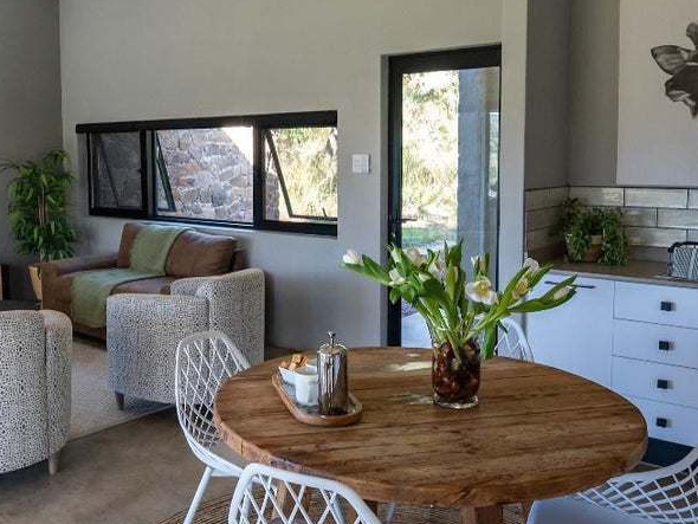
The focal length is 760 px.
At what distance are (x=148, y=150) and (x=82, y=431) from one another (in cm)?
311

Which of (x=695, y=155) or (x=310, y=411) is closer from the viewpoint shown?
(x=310, y=411)

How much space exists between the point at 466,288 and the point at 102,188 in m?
5.79

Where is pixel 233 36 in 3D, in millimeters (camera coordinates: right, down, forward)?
(-896, -1788, 5866)

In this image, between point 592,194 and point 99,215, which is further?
point 99,215

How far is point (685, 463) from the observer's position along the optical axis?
2.04m

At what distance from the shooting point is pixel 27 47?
23.6 ft

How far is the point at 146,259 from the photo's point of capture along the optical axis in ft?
20.3

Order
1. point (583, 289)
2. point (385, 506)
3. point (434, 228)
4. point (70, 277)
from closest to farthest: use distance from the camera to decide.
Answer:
point (385, 506) < point (583, 289) < point (434, 228) < point (70, 277)

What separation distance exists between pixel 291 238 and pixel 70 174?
293 centimetres

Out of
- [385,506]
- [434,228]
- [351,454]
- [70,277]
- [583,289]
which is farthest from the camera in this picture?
[70,277]

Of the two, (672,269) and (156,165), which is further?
(156,165)

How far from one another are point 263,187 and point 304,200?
441 mm

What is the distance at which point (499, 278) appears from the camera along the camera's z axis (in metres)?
4.20

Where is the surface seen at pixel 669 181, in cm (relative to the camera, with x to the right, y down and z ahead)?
(168, -43, 392)

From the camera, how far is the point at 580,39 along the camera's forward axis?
417 cm

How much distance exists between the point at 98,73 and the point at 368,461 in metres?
6.20

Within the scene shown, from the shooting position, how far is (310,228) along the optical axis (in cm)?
554

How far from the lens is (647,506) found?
2364 mm

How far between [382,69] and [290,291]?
181cm

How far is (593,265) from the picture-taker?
3887 mm

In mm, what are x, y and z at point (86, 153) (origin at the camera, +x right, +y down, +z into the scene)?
(-2523, -1079, 7354)

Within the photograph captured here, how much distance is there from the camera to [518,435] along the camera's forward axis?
6.42 ft
